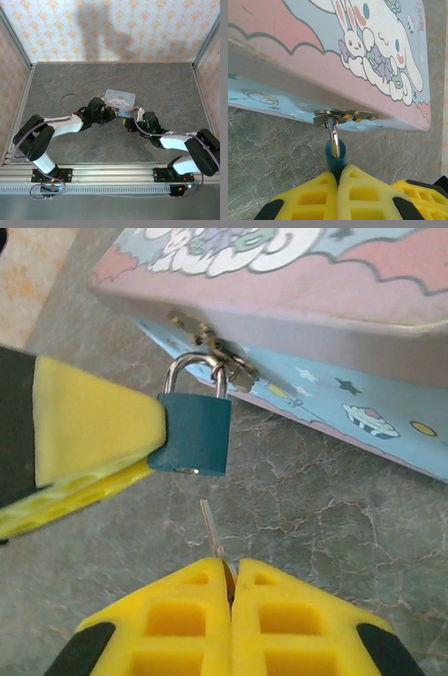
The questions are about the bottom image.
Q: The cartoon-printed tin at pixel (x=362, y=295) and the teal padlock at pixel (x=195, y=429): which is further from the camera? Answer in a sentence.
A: Of the cartoon-printed tin at pixel (x=362, y=295) and the teal padlock at pixel (x=195, y=429), the one farther from the camera is the teal padlock.
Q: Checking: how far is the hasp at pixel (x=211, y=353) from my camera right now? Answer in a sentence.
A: Measured from the camera, the hasp at pixel (x=211, y=353) is 132 mm away.
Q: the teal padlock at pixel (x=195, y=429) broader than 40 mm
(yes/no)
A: no
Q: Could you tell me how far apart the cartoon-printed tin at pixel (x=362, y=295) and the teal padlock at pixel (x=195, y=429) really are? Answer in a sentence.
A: The distance from the cartoon-printed tin at pixel (x=362, y=295) to the teal padlock at pixel (x=195, y=429) is 69 mm.
